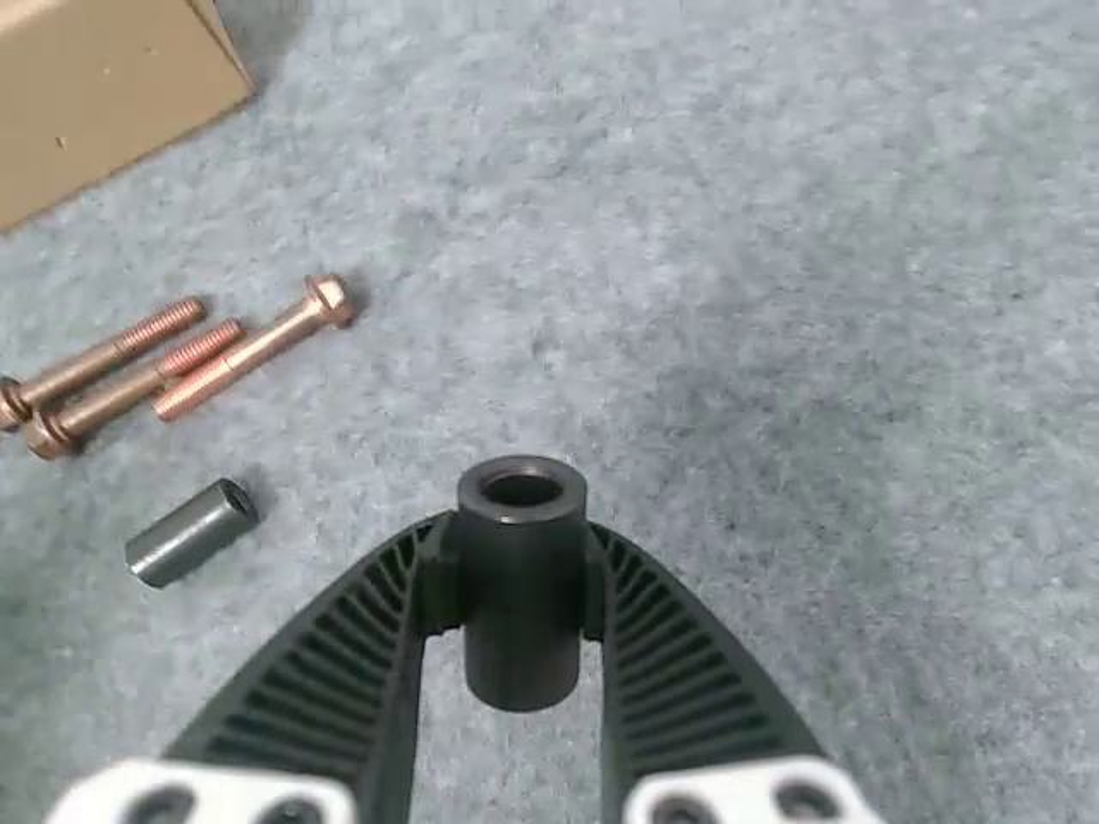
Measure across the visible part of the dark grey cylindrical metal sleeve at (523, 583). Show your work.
Real size ≈ 1.9 cm
Edges: (459, 583), (586, 583)
Size in the image = 586 - 459 = 127 px
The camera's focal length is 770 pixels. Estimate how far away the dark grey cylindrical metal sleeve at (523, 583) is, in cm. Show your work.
Depth = focal length × real size / size in the image = 770 × 1.9 / 127 = 11.5 cm
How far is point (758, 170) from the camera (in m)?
0.263
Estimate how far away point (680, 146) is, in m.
0.270
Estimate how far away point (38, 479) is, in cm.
25.9
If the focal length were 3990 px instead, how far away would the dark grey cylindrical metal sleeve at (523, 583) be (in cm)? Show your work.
Depth = focal length × real size / size in the image = 3990 × 1.9 / 127 = 59.7 cm
